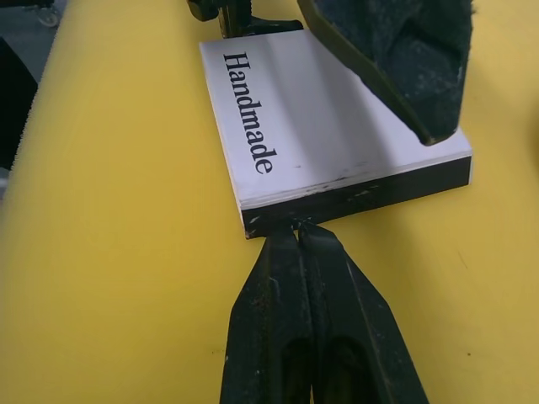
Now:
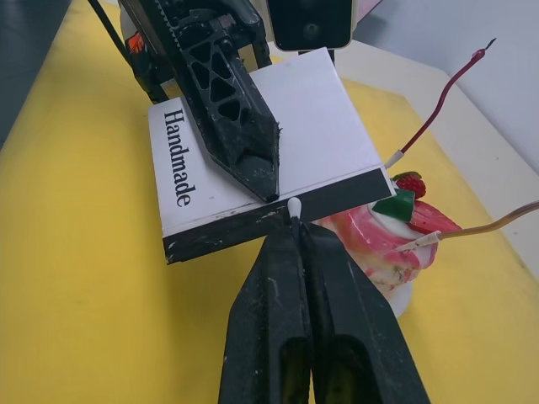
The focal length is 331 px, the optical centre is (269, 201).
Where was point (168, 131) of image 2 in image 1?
moved
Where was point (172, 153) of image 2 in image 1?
moved
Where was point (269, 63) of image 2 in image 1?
out of view
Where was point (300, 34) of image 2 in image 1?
out of view
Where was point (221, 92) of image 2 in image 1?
out of view
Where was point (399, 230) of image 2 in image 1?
out of view
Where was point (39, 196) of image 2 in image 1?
[90, 138]
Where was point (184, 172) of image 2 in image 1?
moved
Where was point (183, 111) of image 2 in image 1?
moved
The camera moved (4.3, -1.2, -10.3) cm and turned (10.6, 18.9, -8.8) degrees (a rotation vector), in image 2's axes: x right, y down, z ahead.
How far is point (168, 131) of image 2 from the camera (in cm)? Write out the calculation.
Match in image 1: it moved, so can't triangulate
Estimated depth: about 13.4 cm
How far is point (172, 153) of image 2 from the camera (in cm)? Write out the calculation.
Match in image 1: it moved, so can't triangulate
Estimated depth: about 12.9 cm
